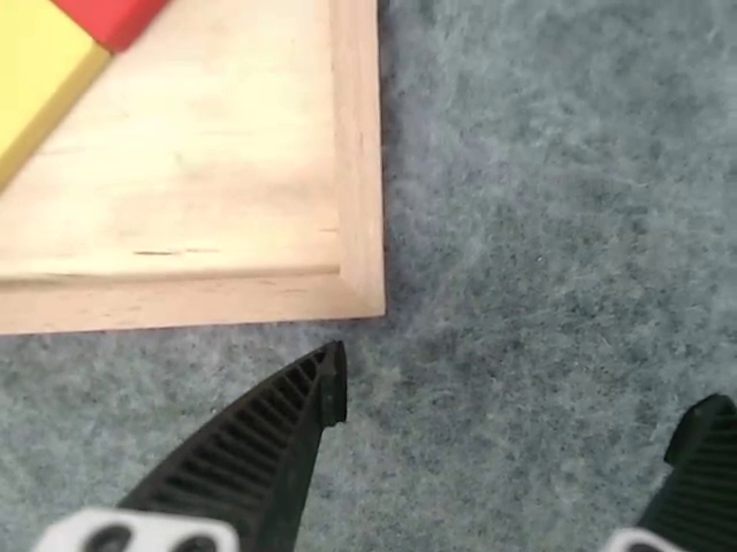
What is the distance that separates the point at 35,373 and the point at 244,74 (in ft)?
0.292

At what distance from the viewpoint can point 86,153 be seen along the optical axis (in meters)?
0.122

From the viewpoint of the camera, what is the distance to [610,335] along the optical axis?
5.50 inches

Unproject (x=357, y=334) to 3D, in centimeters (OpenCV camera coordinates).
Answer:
(-0.6, 1.5, 13.3)

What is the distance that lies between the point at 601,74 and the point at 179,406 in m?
0.135

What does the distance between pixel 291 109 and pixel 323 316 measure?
0.165ft

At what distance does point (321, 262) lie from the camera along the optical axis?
0.130 metres

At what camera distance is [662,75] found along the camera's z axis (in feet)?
0.431

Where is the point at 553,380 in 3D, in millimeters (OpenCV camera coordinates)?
(47, 28, 140)

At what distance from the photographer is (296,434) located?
9.3 centimetres

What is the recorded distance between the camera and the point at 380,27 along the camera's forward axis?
0.125 metres

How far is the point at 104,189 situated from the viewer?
12.3 cm

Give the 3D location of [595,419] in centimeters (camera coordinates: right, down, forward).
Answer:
(5.9, 3.9, 14.3)

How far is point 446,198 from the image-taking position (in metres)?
0.131

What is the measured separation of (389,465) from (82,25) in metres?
0.127

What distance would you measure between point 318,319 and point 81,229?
60 mm

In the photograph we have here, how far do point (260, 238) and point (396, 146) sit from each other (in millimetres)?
41

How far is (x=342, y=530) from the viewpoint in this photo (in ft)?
0.460
